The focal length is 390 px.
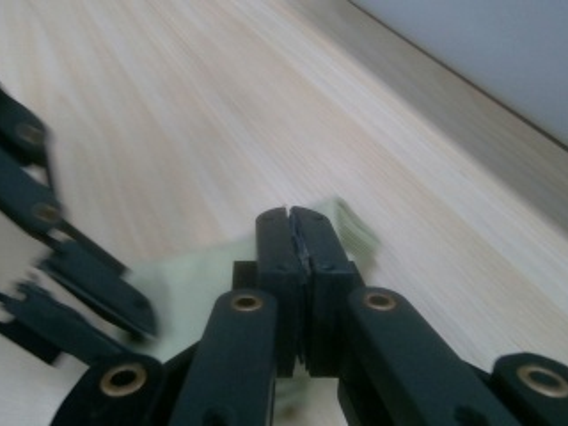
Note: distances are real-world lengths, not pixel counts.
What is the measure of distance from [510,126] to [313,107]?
88 mm

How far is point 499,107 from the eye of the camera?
0.600 ft

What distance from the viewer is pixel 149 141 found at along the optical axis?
0.19 meters

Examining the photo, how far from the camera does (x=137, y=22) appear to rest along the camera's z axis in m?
0.25

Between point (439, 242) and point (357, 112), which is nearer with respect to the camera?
point (439, 242)

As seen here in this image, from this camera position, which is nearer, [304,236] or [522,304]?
[304,236]

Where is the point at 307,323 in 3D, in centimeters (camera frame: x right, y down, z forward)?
(0.5, 2.2, 7.8)

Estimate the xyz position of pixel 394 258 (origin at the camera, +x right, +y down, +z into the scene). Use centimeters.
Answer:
(4.1, 1.7, 14.8)

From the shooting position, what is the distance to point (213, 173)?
0.586 ft

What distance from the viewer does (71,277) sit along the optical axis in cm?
10.3

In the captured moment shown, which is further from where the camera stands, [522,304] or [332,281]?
[522,304]

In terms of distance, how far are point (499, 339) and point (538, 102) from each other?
0.09 m

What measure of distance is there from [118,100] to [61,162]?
0.160 feet

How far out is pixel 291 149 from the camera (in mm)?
182

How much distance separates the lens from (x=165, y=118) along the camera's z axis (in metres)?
0.20

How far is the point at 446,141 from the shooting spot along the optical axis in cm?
17.5
